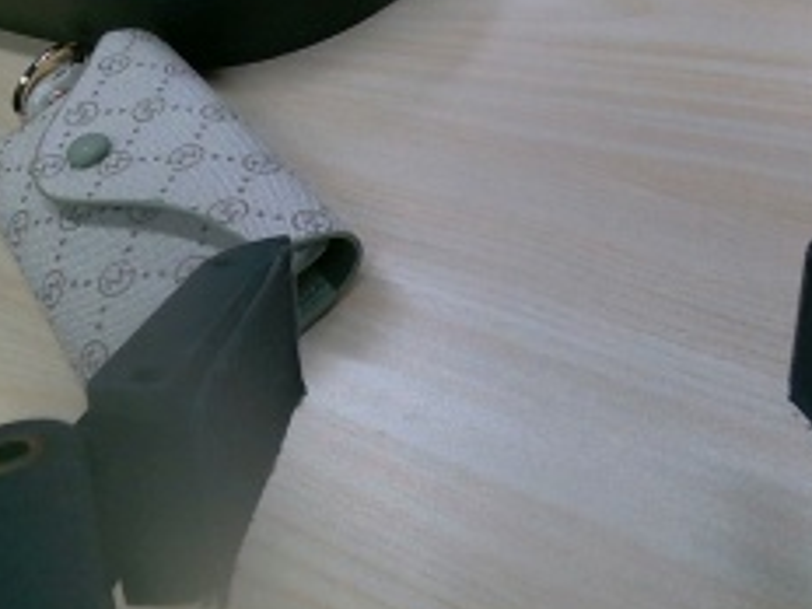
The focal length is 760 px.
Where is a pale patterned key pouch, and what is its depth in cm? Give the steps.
Location: (131, 183)
Opposite edges: (54, 323), (248, 135)
Size in the image = sqrt((248 - 54)^2 + (323 - 135)^2) = 270 px
Actual size: about 6.0 cm
Depth = focal length * actual size / size in the image = 760 * 6.0 / 270 = 16.9 cm
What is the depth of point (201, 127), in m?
0.183
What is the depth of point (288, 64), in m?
0.226
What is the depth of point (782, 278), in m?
0.158
